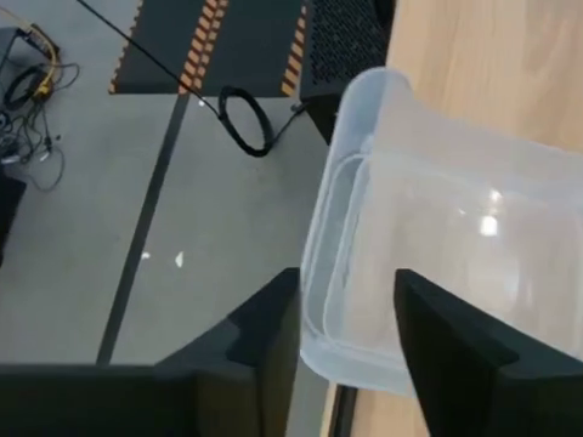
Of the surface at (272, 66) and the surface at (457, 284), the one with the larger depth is the surface at (272, 66).
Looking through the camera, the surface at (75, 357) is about 1.62 meters away.
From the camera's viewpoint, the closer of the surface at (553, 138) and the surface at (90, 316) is the surface at (553, 138).
